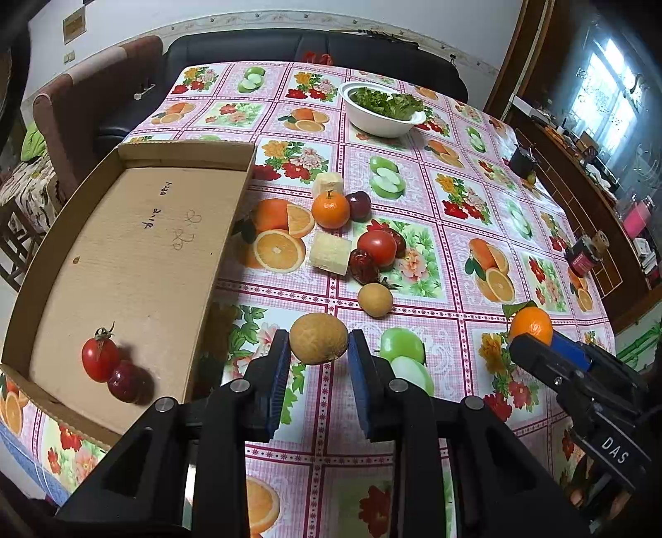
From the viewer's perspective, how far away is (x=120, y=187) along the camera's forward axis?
23.8 cm

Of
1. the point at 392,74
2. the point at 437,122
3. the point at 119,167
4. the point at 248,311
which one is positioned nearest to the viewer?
the point at 248,311

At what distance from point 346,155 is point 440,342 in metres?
0.260

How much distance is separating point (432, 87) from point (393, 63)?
0.892 feet

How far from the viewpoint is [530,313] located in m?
0.111

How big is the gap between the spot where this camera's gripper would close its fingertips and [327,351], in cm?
1.9

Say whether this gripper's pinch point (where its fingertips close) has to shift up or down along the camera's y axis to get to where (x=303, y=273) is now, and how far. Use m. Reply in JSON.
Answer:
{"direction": "up", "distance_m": 0.033}

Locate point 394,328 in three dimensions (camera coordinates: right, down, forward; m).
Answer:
(0.062, 0.047, 0.199)

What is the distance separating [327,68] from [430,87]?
1.158 meters

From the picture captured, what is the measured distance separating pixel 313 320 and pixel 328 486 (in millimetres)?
121

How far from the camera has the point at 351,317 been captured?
0.659ft

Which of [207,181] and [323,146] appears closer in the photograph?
[207,181]

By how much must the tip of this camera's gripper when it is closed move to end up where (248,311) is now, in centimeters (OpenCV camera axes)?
(-5.4, -0.4, 6.0)

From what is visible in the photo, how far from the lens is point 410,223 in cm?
26.9

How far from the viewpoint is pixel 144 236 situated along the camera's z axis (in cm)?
20.6

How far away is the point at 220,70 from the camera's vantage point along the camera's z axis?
15.06 inches

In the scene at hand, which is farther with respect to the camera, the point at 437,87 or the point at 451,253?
the point at 437,87

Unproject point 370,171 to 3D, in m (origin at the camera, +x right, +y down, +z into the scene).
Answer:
(0.068, -0.131, 0.311)

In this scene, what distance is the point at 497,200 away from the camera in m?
0.332

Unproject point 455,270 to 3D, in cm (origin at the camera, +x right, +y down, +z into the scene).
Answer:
(14.5, -0.2, 24.2)

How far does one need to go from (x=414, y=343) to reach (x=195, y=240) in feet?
0.691

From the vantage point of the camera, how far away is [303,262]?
222 mm

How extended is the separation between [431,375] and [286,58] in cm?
152.8

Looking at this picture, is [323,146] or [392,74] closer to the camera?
[323,146]

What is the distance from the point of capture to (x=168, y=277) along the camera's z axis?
7.41 inches

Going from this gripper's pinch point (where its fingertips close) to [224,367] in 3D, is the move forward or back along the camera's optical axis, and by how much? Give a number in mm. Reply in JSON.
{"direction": "forward", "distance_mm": 34}

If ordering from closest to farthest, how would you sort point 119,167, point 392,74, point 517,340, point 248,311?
point 517,340 < point 248,311 < point 119,167 < point 392,74
